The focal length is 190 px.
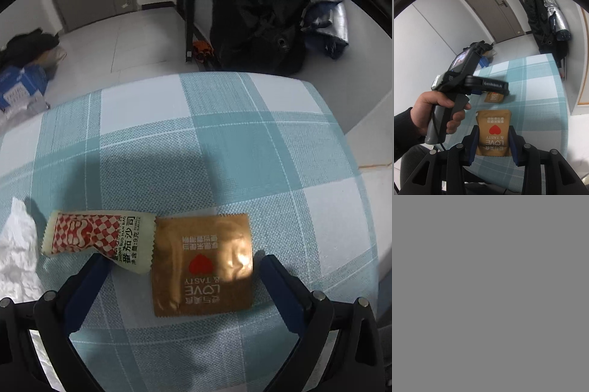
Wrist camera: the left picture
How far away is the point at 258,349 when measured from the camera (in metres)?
0.096

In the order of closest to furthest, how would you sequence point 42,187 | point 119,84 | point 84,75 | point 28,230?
1. point 28,230
2. point 42,187
3. point 119,84
4. point 84,75

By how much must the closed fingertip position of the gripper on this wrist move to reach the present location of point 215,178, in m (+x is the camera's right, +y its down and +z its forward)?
(0.023, -0.054, 0.002)

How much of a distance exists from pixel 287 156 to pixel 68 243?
0.581 feet

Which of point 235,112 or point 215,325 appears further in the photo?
point 235,112

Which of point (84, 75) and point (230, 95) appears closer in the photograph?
point (230, 95)

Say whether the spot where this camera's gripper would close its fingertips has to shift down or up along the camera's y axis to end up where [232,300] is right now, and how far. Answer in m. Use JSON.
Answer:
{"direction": "down", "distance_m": 0.023}

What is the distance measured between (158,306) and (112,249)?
4.5 cm

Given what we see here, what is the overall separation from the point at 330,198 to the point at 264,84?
0.131m

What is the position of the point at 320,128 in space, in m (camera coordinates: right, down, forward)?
(0.130, -0.071, 0.153)

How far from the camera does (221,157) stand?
135mm

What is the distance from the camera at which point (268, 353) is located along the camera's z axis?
3.74 inches

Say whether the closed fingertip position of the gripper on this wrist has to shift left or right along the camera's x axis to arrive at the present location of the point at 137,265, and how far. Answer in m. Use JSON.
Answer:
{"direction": "left", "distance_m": 0.024}

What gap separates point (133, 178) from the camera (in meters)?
0.126

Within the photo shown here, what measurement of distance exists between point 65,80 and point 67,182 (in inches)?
43.76

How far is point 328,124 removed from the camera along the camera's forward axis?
6.17 inches

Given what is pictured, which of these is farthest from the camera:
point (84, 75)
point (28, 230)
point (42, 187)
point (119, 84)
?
point (84, 75)

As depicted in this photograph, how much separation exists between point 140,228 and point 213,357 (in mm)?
106

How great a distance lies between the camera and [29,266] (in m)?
0.086

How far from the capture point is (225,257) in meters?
0.110

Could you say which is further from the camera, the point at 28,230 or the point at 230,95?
the point at 230,95

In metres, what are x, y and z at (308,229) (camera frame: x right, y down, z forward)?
(0.088, 0.024, 0.123)

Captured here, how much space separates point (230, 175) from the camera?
0.431ft

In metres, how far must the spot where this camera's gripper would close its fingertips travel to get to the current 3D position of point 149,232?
0.033

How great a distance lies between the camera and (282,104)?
15.7 centimetres

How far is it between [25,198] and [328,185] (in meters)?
0.269

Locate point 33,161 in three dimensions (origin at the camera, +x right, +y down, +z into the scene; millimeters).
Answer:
(-152, -36, 125)
